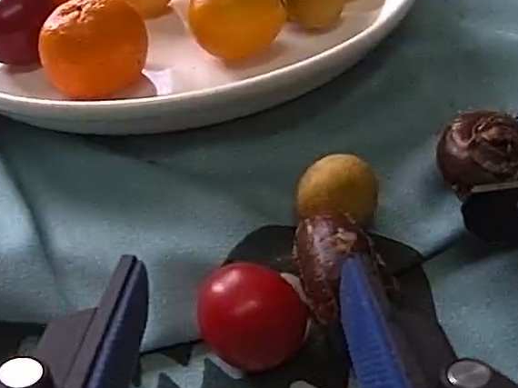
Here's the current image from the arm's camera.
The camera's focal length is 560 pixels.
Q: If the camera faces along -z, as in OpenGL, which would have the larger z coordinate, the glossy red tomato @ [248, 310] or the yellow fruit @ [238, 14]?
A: the glossy red tomato
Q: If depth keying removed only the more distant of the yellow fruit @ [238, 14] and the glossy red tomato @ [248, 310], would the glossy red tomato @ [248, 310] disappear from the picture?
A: no
